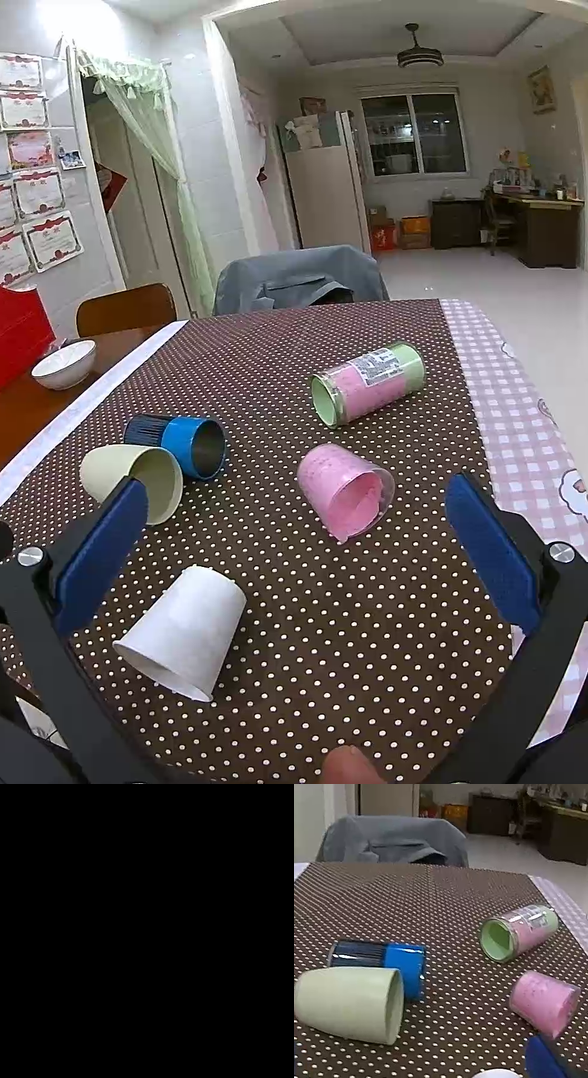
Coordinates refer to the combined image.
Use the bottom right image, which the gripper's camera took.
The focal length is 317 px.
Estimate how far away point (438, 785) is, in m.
4.528
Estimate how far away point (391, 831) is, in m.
1.028
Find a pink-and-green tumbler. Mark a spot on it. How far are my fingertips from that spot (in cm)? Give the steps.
Where the fingertips would meet: pixel (407, 1036), depth ~ 13.1 cm
Pink-and-green tumbler: pixel (518, 933), depth ~ 43.4 cm
Ahead = object depth - fingertip depth = 43.4 - 13.1 = 30.3 cm
Right of the fingertips ~ 16.0 cm
Down from the fingertips ~ -6.5 cm
Distance = sqrt(ahead**2 + right**2 + down**2) = sqrt(30.3**2 + 16.0**2 + (-6.5)**2) = 34.9 cm
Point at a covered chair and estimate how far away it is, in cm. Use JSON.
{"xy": [395, 844], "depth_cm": 102.6}
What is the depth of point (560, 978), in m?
0.436
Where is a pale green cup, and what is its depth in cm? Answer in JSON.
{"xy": [352, 1003], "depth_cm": 29.0}
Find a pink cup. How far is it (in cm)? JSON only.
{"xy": [544, 1003], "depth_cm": 31.9}
